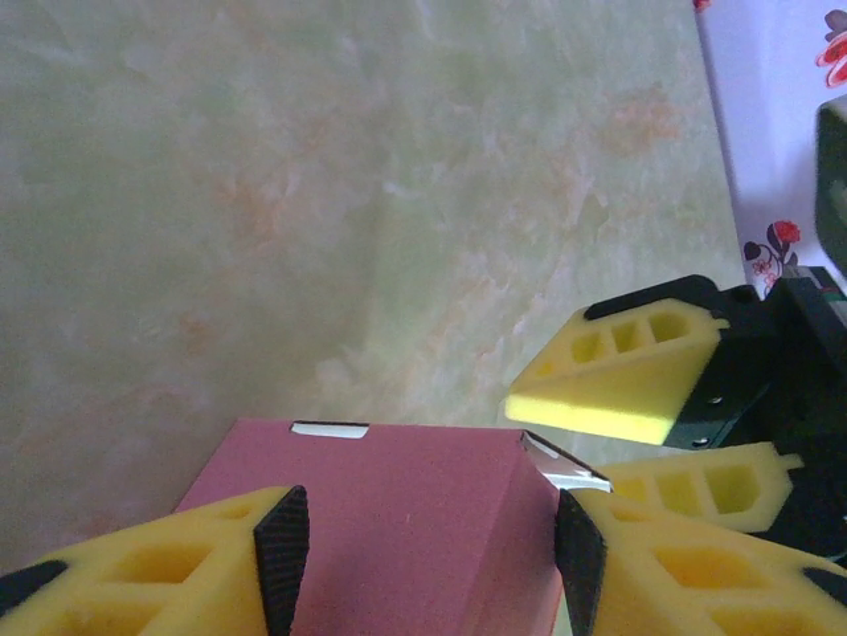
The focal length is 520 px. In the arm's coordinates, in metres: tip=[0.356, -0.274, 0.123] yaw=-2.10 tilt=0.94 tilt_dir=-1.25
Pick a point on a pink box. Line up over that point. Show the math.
Pink box: at (430, 517)
Going straight down, the gripper lands at: (429, 480)
Offset right in the picture ~ -0.001 m
Offset up in the picture ~ -0.005 m
Picture right, in the arm's axes = (cos(yaw), sin(yaw)) = (cos(-2.10), sin(-2.10)) = (-0.505, -0.863)
Picture up, in the arm's axes = (-sin(yaw), cos(yaw)) = (0.863, -0.505)
Move = offset right * picture right + offset up * picture up = -0.001 * (-0.505, -0.863) + (-0.005) * (0.863, -0.505) = (-0.004, 0.003) m
Goal = tip + move = (0.356, -0.274) + (-0.004, 0.003) = (0.352, -0.271) m
Length of the move = sqrt((-0.004)**2 + 0.003**2) = 0.005 m
Lined up already (within 0.02 m)? 0.005 < 0.02, so yes
